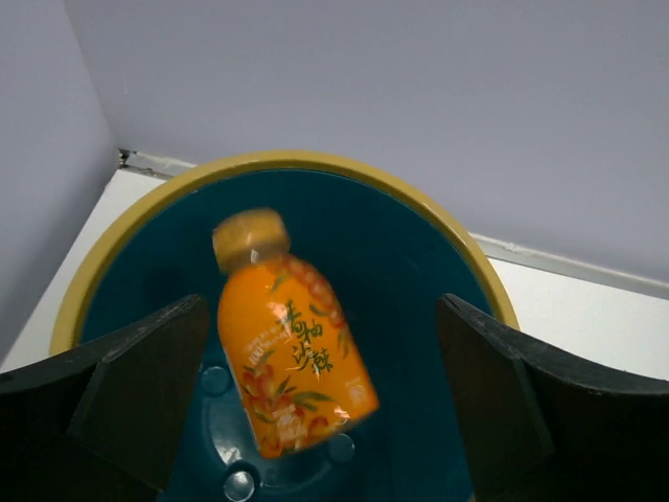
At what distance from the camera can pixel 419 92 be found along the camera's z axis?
0.46 m

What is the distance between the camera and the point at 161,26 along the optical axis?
1.427ft

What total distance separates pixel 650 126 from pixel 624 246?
0.24 metres

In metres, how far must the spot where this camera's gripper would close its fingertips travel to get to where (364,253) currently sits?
0.19

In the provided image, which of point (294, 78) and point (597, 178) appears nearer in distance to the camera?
point (294, 78)

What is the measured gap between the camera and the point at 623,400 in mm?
51

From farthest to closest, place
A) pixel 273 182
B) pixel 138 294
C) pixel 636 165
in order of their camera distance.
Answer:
1. pixel 636 165
2. pixel 273 182
3. pixel 138 294

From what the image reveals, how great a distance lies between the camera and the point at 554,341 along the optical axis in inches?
22.80

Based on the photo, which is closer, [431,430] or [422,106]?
[431,430]

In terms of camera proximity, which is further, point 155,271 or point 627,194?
point 627,194

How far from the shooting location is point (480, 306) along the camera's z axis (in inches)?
10.33

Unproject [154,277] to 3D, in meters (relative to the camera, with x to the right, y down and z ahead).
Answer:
(-0.122, 0.014, 0.272)

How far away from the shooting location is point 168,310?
0.13 m

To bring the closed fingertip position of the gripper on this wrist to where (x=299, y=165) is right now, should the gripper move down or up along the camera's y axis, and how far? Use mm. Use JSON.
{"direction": "up", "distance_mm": 80}

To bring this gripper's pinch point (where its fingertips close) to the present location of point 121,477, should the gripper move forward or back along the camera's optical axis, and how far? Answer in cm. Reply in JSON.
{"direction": "back", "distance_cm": 6.1}

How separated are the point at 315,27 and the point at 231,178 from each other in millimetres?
233

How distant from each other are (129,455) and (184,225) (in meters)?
0.20

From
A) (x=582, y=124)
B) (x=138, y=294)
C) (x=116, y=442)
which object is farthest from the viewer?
(x=582, y=124)

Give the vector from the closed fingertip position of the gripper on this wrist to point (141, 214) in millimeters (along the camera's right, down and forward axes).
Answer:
(-109, -41, 89)

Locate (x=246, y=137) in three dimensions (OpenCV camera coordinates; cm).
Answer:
(-12.3, -16.1, 55.1)

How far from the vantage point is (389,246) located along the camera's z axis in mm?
314

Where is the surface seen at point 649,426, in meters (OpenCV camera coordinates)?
(0.037, 0.020, 0.048)

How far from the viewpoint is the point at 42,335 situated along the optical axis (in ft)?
1.46

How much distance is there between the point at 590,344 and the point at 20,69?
76.6cm

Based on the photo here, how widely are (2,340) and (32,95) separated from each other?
265 mm

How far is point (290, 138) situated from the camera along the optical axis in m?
0.54

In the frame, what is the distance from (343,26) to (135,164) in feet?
1.25
